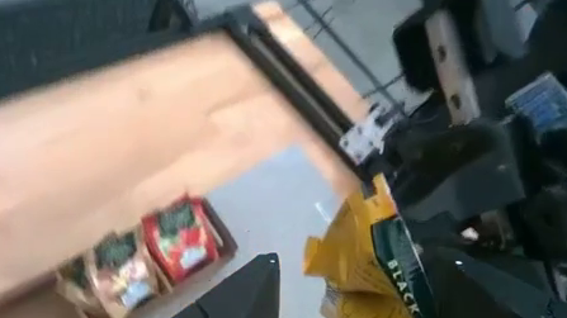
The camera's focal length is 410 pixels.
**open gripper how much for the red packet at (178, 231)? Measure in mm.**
It's about 69 millimetres across.

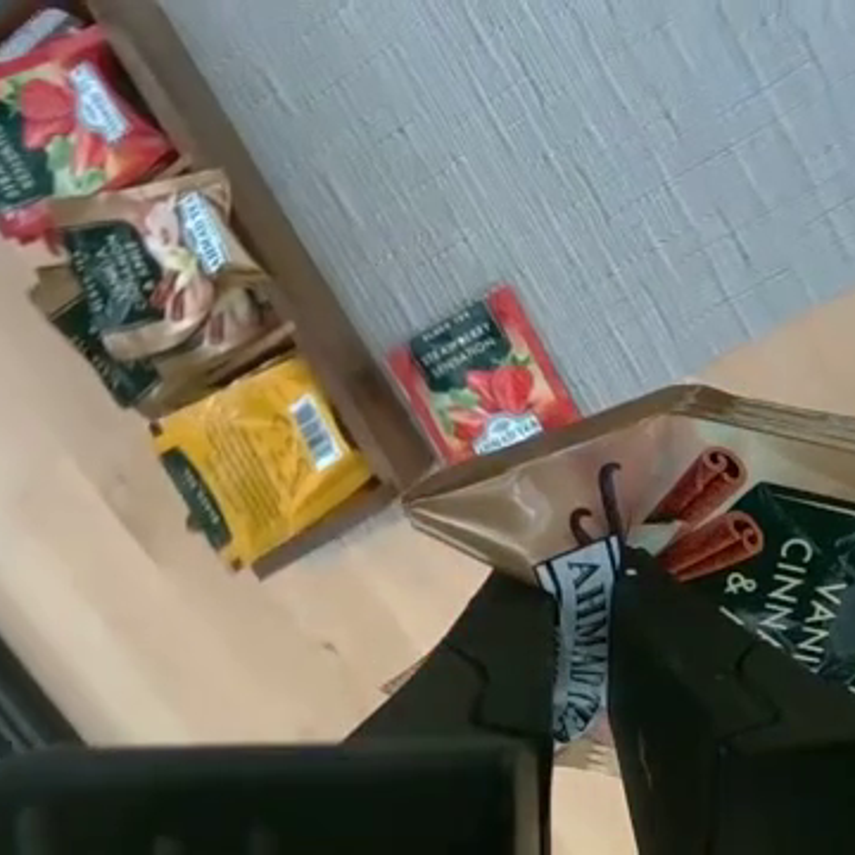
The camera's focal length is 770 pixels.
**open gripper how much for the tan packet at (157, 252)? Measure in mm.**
It's about 59 millimetres across.

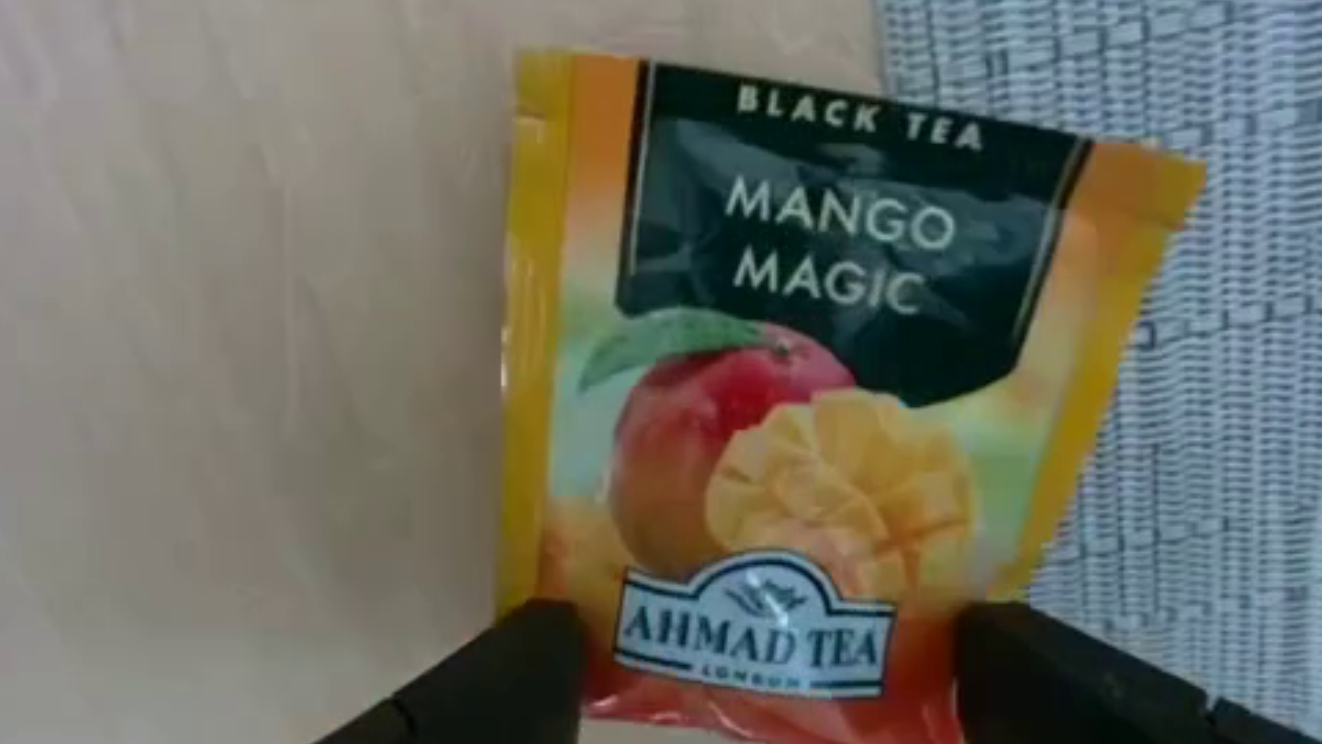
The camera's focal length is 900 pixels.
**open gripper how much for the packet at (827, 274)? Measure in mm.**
It's about 62 millimetres across.

